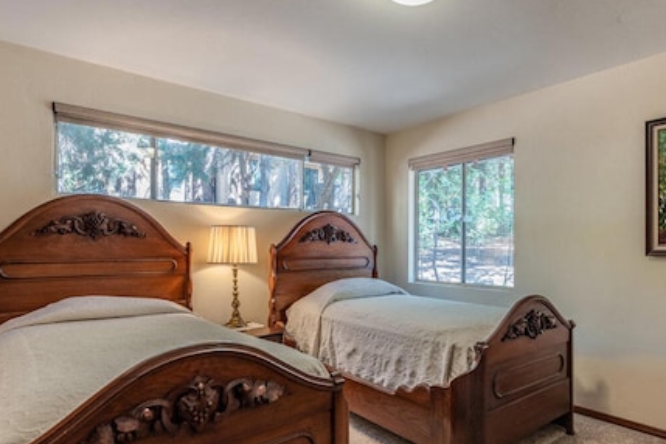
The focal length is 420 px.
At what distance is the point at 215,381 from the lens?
1362 mm

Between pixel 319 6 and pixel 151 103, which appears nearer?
pixel 319 6

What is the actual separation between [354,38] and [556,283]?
230 cm

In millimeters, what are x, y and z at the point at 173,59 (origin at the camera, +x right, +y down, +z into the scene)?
(-1033, -1073, 3062)

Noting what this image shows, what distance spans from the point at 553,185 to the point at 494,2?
158 centimetres

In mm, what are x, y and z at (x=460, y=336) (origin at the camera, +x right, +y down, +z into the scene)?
(702, 624, 2178)

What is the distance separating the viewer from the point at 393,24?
2396mm

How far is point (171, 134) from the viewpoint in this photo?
3.44 metres

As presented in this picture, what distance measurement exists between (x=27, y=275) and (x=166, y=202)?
0.95 m

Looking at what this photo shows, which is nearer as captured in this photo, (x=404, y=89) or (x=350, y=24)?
(x=350, y=24)

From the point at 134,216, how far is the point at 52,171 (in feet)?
1.77

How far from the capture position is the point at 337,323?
2951 mm

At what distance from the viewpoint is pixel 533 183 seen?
3.24 metres

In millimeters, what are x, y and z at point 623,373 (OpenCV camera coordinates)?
(2025, 1054, 2605)

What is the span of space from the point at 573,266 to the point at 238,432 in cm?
265

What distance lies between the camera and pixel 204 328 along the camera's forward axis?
2.24 m

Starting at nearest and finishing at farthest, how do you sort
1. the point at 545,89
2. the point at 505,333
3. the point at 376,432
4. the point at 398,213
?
the point at 505,333, the point at 376,432, the point at 545,89, the point at 398,213

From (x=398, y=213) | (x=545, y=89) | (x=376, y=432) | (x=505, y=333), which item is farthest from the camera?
(x=398, y=213)

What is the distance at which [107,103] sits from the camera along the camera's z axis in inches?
127

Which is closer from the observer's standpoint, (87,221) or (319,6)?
(319,6)

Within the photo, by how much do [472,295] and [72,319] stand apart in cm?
295

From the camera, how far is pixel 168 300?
321 centimetres

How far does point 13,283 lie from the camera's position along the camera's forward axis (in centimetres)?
279
